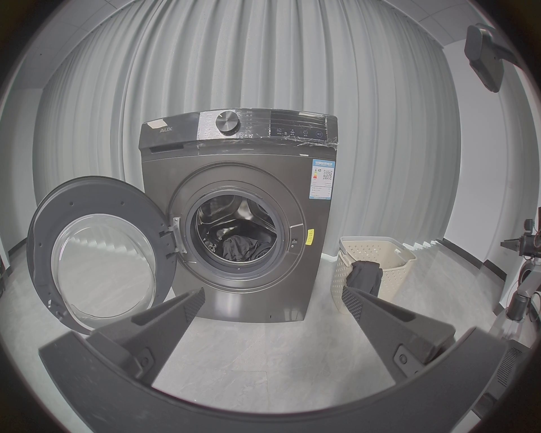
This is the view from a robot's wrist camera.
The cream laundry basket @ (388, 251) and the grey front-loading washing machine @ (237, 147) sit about 97.0cm from each other.
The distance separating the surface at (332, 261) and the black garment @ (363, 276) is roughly 63.2cm.
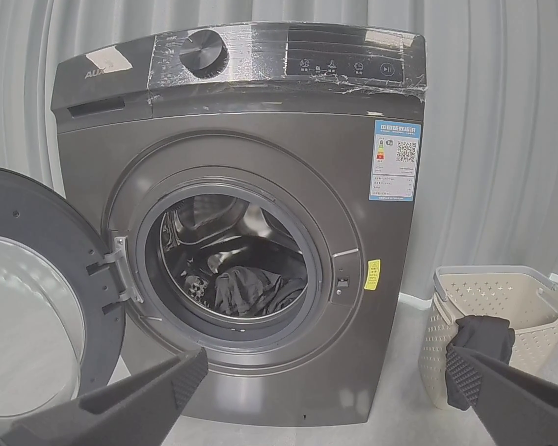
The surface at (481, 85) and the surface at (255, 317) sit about 111.6cm from each other.
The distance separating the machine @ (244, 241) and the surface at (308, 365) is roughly 38.0cm.
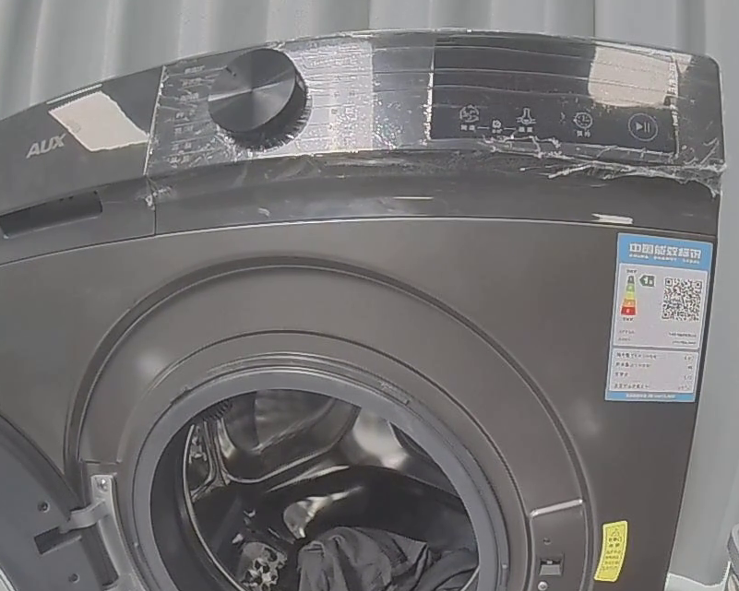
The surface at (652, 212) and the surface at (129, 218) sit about 35.5cm from each other.
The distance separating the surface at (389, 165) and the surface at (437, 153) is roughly 3.0cm.
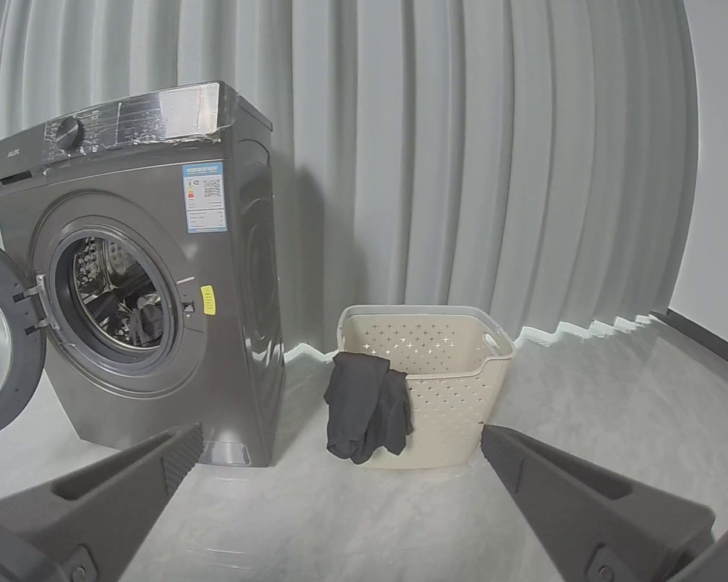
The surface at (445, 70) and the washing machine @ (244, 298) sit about 96.1cm from each other.
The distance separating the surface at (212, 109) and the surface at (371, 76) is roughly 70.4cm.
